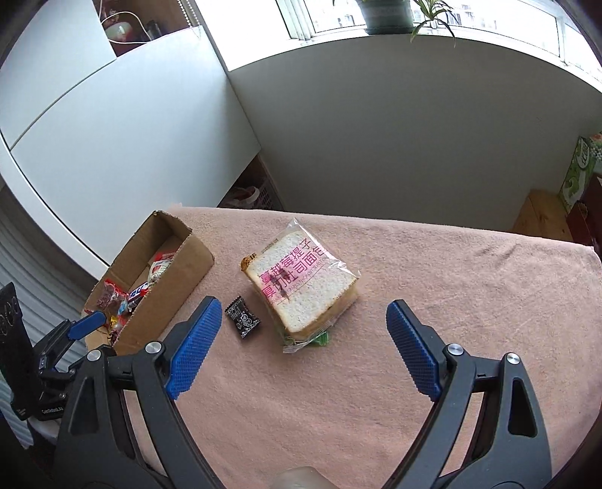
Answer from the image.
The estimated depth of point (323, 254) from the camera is 22 cm.
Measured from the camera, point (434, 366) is 6 cm away.
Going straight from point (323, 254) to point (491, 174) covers 67 cm.
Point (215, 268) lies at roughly 31 cm from the camera.
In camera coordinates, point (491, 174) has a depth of 51 cm.
